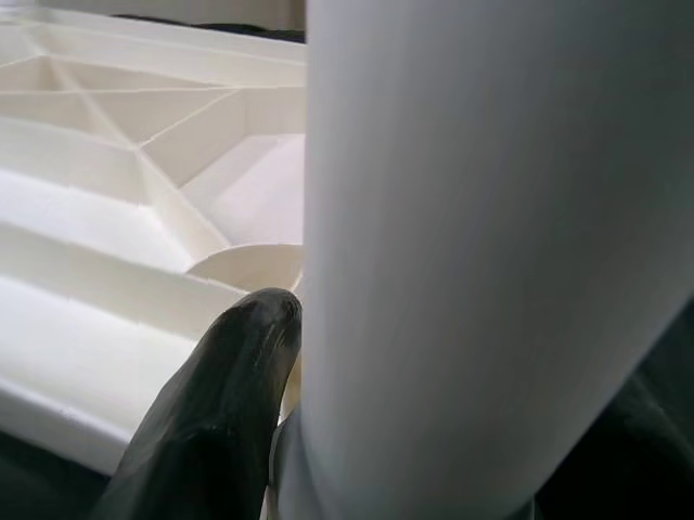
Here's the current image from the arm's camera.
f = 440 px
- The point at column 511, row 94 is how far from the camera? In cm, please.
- 4.1 cm
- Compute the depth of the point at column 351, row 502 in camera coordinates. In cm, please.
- 6.1 cm
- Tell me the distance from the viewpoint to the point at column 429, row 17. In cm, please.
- 4.0 cm
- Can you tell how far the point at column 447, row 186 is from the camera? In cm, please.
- 4.6 cm
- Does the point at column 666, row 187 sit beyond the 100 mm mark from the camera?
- No
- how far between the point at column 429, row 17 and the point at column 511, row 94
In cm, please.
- 1.0 cm
